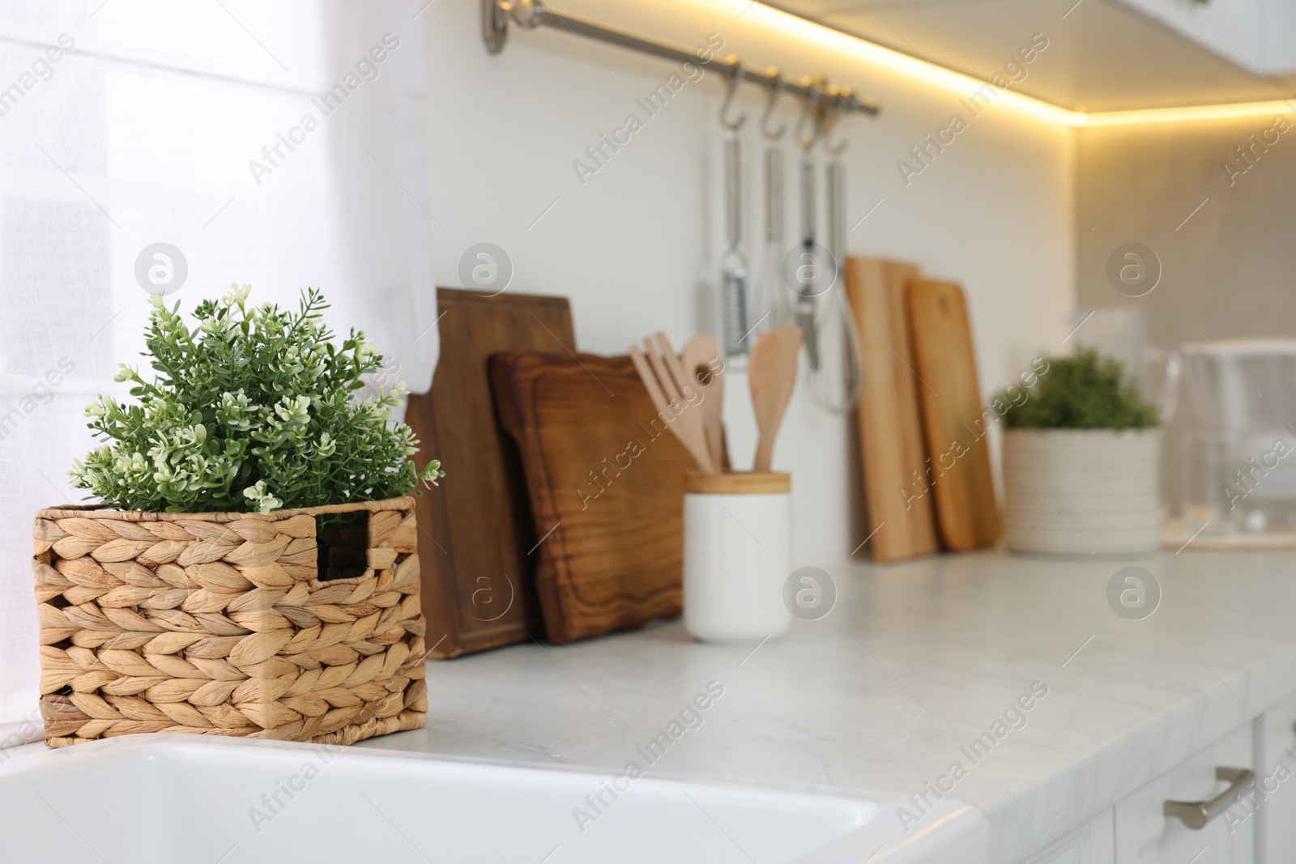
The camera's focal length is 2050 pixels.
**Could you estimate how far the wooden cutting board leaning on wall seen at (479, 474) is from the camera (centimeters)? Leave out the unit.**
191.8

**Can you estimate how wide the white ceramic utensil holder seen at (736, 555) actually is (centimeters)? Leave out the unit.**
10.0

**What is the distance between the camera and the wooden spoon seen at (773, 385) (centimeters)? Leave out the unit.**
195.9

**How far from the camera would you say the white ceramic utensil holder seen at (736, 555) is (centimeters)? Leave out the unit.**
191.6

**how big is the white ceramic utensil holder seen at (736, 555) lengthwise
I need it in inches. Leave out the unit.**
6.2

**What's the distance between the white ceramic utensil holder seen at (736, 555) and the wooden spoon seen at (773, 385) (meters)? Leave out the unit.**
0.170

